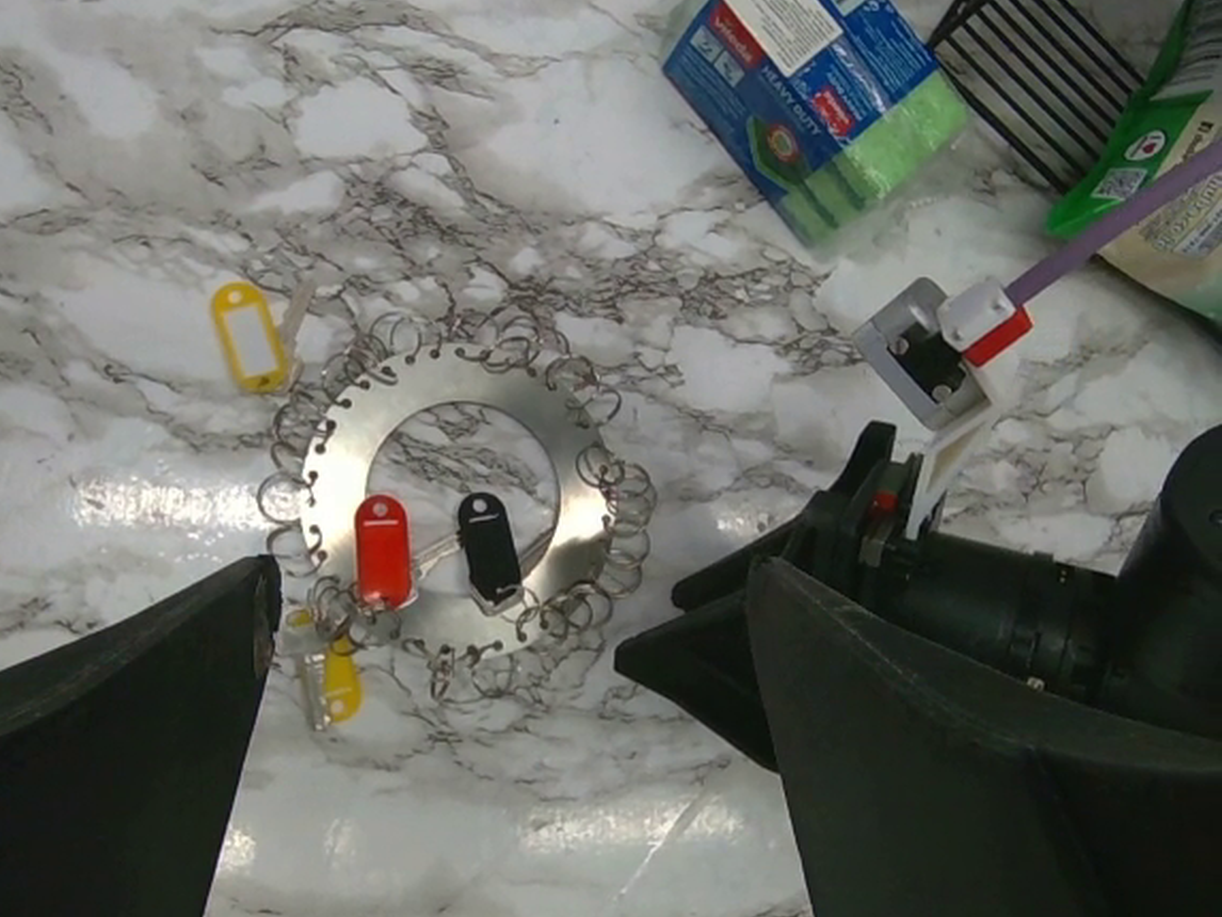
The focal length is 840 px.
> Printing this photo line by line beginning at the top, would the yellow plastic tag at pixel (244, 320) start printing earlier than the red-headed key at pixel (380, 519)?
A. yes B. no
A. yes
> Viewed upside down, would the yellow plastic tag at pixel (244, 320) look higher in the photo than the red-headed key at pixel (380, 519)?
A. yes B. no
B. no
